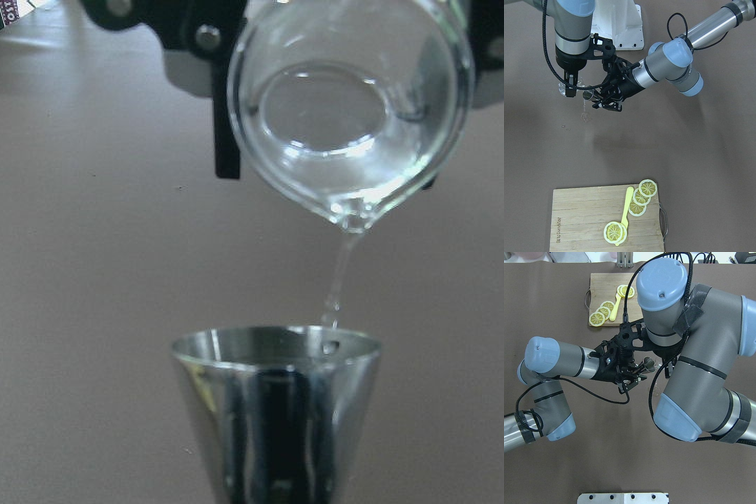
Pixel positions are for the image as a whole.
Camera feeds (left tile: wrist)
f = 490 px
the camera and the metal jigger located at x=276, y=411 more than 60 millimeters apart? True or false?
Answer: True
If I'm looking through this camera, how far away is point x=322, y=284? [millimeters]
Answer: The distance between the lens and point x=322, y=284 is 393 millimeters.
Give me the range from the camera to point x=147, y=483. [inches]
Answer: The z-distance from the camera to point x=147, y=483 is 10.6 inches.
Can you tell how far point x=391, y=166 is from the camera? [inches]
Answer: Measured from the camera, point x=391, y=166 is 4.9 inches away.
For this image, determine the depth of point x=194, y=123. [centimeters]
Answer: From the lens, point x=194, y=123 is about 60.8 centimeters away.
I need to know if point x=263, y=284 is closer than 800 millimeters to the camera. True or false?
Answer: True
